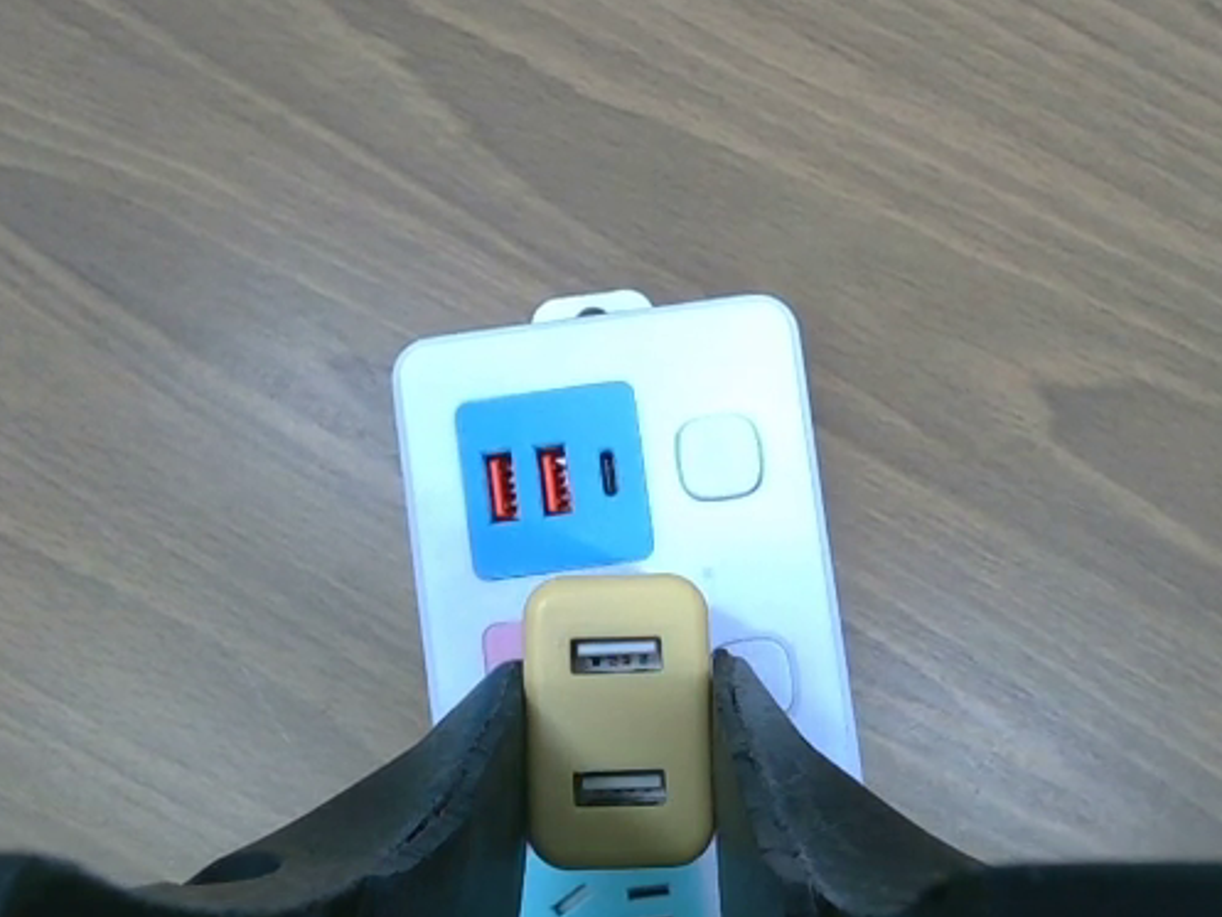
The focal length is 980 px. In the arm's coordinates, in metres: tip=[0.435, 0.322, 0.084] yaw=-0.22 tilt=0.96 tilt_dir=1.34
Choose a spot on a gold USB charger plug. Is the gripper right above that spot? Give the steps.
Gold USB charger plug: pixel (613, 642)
Going straight down, the gripper lands at: (624, 682)
Offset right in the image ~ -0.001 m
Offset up in the image ~ 0.006 m
Image right, in the arm's axes = (cos(yaw), sin(yaw)) = (cos(-0.22), sin(-0.22)) = (0.976, -0.218)
Image up, in the arm's axes = (-sin(yaw), cos(yaw)) = (0.218, 0.976)
Move = offset right * image right + offset up * image up = -0.001 * (0.976, -0.218) + 0.006 * (0.218, 0.976) = (0.000, 0.006) m
Goal = tip + move = (0.435, 0.322) + (0.000, 0.006) = (0.435, 0.328) m
Distance to move = sqrt(0.000**2 + 0.006**2) = 0.006 m
Lined up (within 0.02 m)? 0.006 < 0.02, so yes
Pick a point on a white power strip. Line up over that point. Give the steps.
White power strip: pixel (672, 414)
Going straight down, the gripper lands at: (624, 682)
Offset right in the image ~ 0.009 m
Offset up in the image ~ 0.048 m
Image right, in the arm's axes = (cos(yaw), sin(yaw)) = (cos(-0.22), sin(-0.22)) = (0.976, -0.218)
Image up, in the arm's axes = (-sin(yaw), cos(yaw)) = (0.218, 0.976)
Move = offset right * image right + offset up * image up = 0.009 * (0.976, -0.218) + 0.048 * (0.218, 0.976) = (0.019, 0.045) m
Goal = tip + move = (0.435, 0.322) + (0.019, 0.045) = (0.454, 0.367) m
Distance to move = sqrt(0.019**2 + 0.045**2) = 0.049 m
Already lined up (within 0.02 m)? 0.049 >= 0.02, so no
